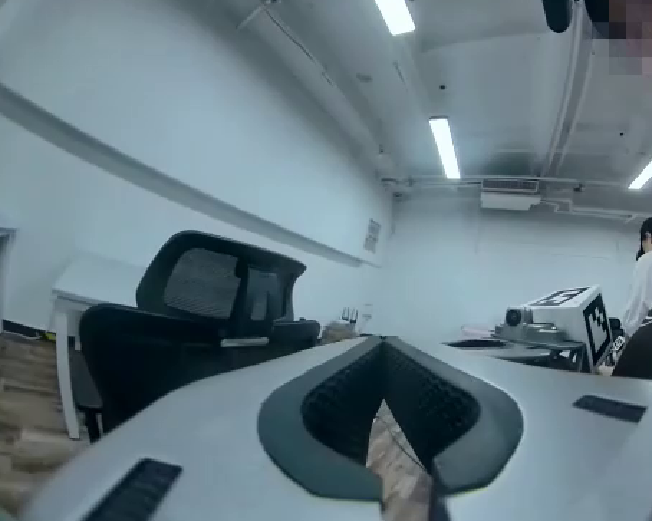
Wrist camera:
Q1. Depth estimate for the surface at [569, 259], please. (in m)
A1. 2.034 metres

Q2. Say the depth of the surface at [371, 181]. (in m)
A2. 3.300 metres

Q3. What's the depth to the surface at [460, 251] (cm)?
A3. 315.8 centimetres

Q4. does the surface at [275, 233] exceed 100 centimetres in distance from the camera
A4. yes

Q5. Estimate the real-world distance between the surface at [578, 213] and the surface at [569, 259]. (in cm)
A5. 74.1 centimetres

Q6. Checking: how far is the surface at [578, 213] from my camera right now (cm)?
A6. 178.6 centimetres

